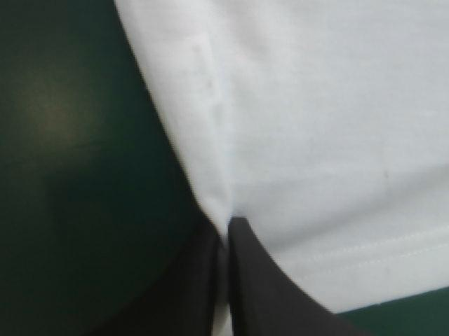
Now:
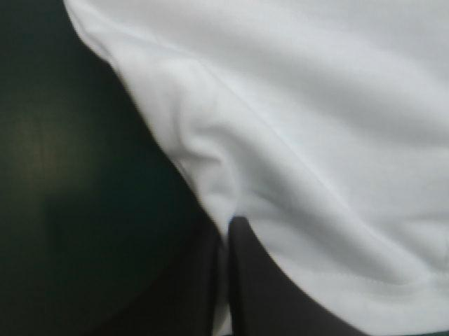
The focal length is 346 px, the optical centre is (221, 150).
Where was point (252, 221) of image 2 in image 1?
moved
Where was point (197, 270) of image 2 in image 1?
on the gripper
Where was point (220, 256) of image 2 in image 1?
on the gripper
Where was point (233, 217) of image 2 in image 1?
moved
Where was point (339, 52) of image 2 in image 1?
out of view
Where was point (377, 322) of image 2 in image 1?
[400, 263]
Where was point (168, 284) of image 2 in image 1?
on the gripper
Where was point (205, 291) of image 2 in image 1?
on the gripper
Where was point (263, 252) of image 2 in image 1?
on the gripper
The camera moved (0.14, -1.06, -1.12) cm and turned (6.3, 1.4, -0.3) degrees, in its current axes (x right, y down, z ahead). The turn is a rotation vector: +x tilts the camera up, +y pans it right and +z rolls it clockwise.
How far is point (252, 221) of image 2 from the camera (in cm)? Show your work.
Match in image 1: it moved, so can't triangulate
Depth: about 11.6 cm
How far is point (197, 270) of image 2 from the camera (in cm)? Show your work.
Match in image 1: it moves with the camera, so can't triangulate
Depth: about 8.2 cm
